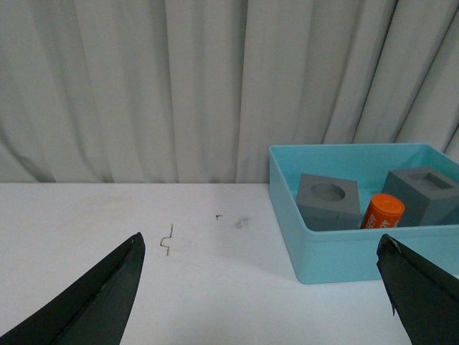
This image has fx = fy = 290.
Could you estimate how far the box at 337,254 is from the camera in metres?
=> 0.358
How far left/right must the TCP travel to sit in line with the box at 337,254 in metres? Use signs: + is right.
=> +0.127
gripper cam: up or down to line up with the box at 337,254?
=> down
